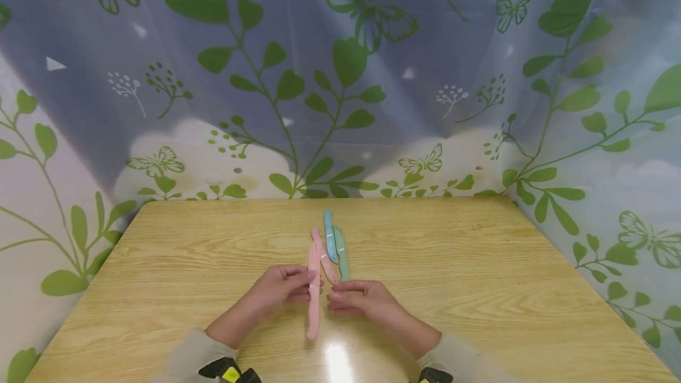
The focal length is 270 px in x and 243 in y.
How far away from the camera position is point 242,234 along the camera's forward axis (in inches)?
24.23

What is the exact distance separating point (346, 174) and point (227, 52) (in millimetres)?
362

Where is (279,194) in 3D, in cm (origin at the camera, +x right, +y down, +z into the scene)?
(-15.9, 0.7, 69.8)

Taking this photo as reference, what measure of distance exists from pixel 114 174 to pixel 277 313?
48.4 cm

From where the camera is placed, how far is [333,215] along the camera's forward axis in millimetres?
691

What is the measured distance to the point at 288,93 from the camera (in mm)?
487

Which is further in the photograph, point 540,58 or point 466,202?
point 466,202

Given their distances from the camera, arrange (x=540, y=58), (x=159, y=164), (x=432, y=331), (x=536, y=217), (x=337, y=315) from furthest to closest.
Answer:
1. (x=536, y=217)
2. (x=159, y=164)
3. (x=540, y=58)
4. (x=337, y=315)
5. (x=432, y=331)

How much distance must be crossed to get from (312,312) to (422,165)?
16.86 inches

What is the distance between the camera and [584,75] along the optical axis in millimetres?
490

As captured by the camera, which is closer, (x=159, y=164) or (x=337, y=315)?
(x=337, y=315)

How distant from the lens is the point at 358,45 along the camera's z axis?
0.428 meters

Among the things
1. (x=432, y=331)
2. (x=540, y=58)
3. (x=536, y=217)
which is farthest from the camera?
(x=536, y=217)

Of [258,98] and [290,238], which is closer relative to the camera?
[258,98]

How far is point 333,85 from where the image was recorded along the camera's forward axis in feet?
1.550

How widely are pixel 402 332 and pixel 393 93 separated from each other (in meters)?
0.442

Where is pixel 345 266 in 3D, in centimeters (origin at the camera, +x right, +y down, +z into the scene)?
(1.1, 17.3, 55.4)

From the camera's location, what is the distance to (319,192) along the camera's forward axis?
27.80 inches

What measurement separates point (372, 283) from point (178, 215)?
0.497 metres

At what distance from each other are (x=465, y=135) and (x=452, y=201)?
0.743 ft

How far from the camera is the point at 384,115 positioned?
52.7cm

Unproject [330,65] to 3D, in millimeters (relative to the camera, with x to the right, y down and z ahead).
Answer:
(-17, -233, 446)

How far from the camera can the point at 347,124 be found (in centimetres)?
53.8
